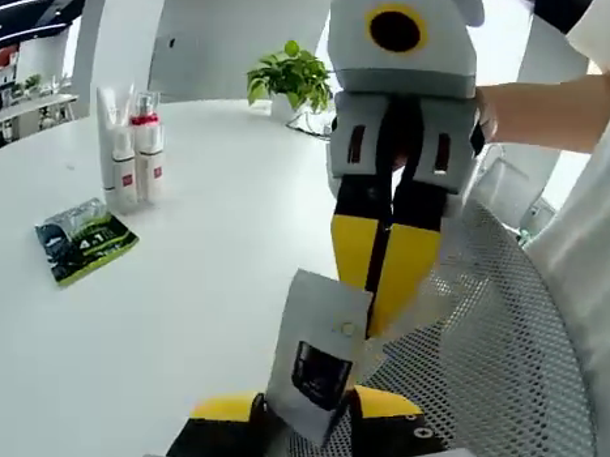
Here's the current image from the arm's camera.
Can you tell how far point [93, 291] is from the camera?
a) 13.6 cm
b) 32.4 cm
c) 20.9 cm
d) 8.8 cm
c) 20.9 cm
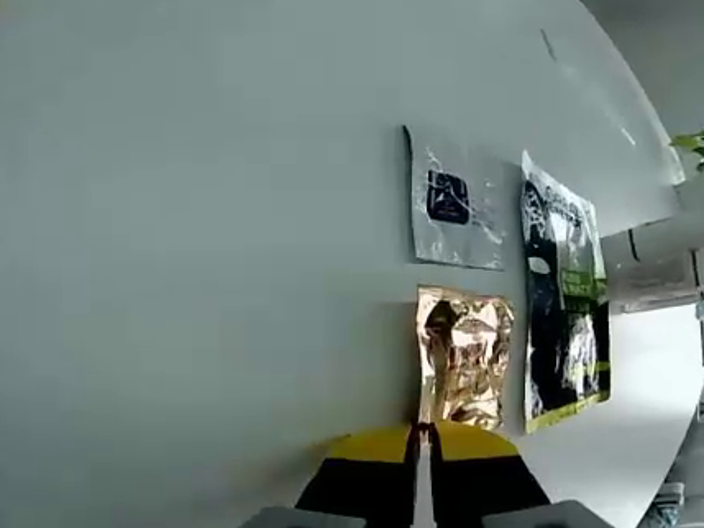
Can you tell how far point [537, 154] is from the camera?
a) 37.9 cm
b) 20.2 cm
b) 20.2 cm
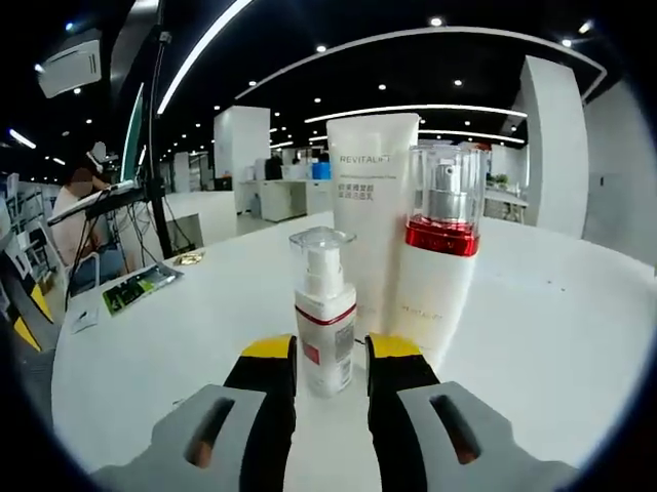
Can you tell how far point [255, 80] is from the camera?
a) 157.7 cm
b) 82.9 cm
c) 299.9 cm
c) 299.9 cm
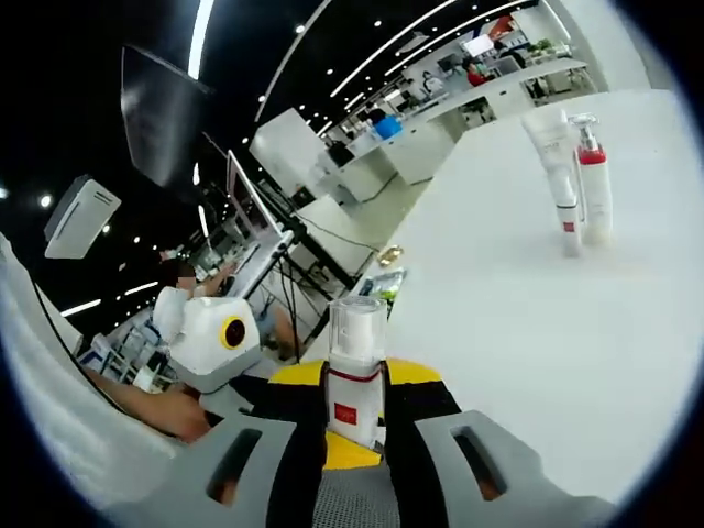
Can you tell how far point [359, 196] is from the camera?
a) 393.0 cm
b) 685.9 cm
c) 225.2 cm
a) 393.0 cm
